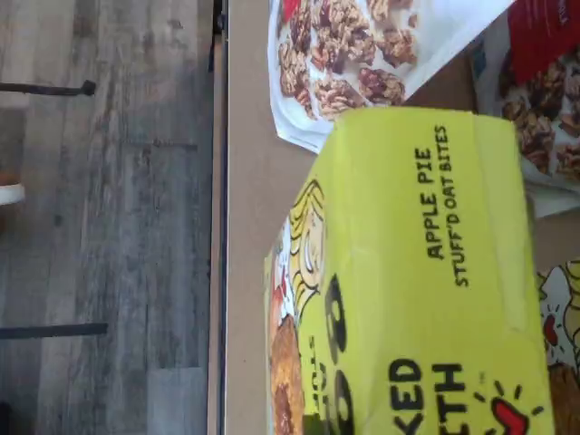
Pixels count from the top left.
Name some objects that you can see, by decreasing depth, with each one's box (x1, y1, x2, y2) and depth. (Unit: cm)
white granola bag: [471, 14, 580, 193]; 27.2 cm
white granola bag: [267, 0, 513, 152]; 24.0 cm

